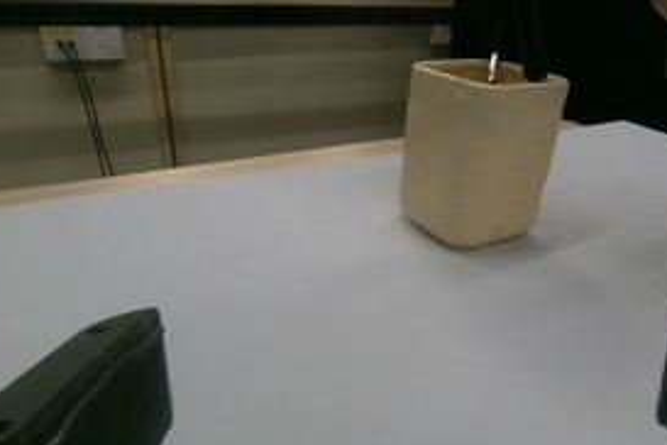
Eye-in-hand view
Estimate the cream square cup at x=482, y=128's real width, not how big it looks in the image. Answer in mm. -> Roughly 94 millimetres.
